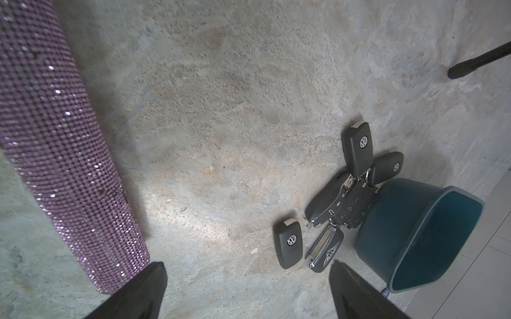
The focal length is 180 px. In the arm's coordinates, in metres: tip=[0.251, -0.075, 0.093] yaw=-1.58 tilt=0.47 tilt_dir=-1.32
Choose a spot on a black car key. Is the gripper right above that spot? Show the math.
Black car key: pixel (357, 141)
Going straight down, the gripper lands at: (209, 196)
Gap right in the picture ≈ 0.166 m
Gap up in the picture ≈ 0.037 m
Picture right, in the arm's axes = (cos(yaw), sin(yaw)) = (cos(-1.58), sin(-1.58)) = (-0.009, -1.000)
Picture up, in the arm's axes = (-sin(yaw), cos(yaw)) = (1.000, -0.009)
Move = gap right · picture right + gap up · picture up = 0.166 · (-0.009, -1.000) + 0.037 · (1.000, -0.009) = (0.036, -0.166) m
Target = tip + move = (0.251, -0.075) + (0.036, -0.166) = (0.287, -0.241) m
Distance to move = √(0.036² + (-0.166)²) = 0.170 m
Lined up (within 0.02 m)? 0.170 ≥ 0.02, so no
